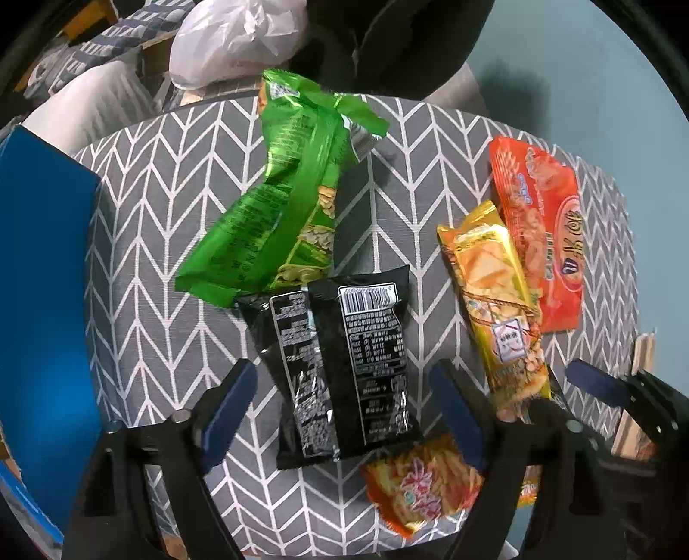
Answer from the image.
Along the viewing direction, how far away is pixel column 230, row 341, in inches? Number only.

5.8

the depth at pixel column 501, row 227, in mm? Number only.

136

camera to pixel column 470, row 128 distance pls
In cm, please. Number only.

17.1

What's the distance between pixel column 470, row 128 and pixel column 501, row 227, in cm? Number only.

10.3

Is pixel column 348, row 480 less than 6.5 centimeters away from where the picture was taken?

No.

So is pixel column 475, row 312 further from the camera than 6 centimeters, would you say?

Yes.

